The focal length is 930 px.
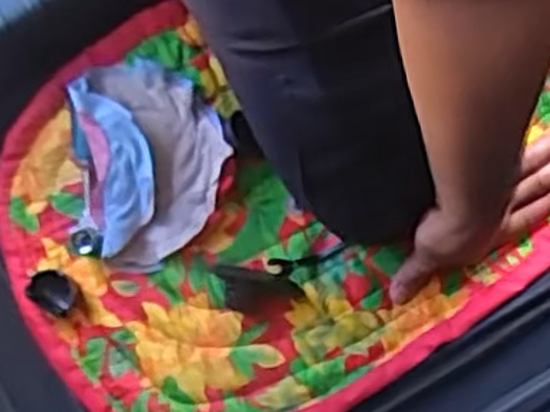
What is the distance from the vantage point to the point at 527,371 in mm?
567

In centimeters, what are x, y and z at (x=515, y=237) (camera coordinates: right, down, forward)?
(19.9, 2.6, 75.8)

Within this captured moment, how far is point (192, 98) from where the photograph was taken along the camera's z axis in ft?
2.681

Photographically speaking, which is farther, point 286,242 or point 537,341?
point 286,242

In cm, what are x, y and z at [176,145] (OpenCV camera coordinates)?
(-7.7, -4.9, 80.5)

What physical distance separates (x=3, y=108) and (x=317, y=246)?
11.97 inches

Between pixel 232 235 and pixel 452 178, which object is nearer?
pixel 452 178

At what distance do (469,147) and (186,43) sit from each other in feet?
1.147

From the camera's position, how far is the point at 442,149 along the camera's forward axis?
23.31 inches

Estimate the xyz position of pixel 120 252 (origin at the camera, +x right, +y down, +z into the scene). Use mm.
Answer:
(-122, 39, 803)

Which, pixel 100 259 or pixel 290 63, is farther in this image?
pixel 100 259

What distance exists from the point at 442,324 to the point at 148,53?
33.9cm

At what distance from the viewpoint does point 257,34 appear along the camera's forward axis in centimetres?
62.1

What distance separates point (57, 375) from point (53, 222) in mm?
127

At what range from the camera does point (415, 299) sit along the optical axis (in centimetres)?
76.4

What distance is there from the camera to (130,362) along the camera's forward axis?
2.603 ft

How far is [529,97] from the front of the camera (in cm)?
52.1

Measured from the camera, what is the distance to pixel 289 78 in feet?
2.059

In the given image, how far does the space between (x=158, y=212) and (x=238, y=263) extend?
7.7 centimetres

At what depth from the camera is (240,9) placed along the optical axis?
619mm

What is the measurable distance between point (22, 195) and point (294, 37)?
1.088ft
